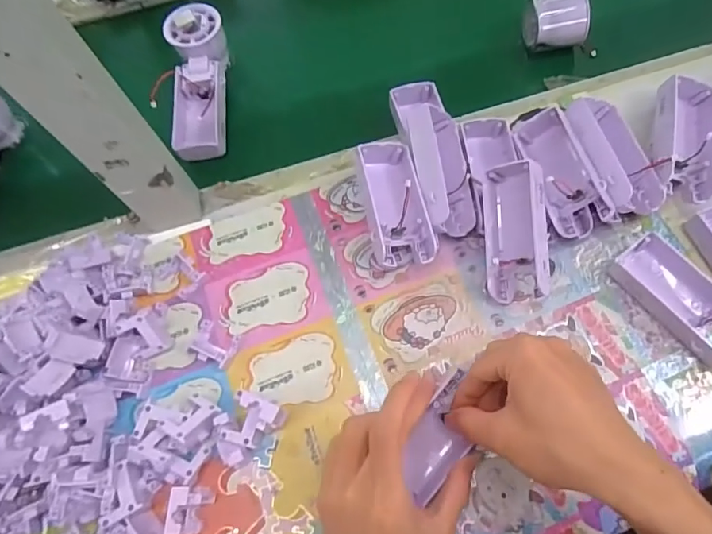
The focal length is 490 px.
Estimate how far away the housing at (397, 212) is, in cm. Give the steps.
Edges: (379, 142), (405, 264)
Real span: about 10.5 cm
Span in pixels = sqrt((405 - 379)^2 + (264 - 142)^2) = 125 px
Depth = focal length * real span / span in pixels = 490 * 10.5 / 125 = 41.2 cm
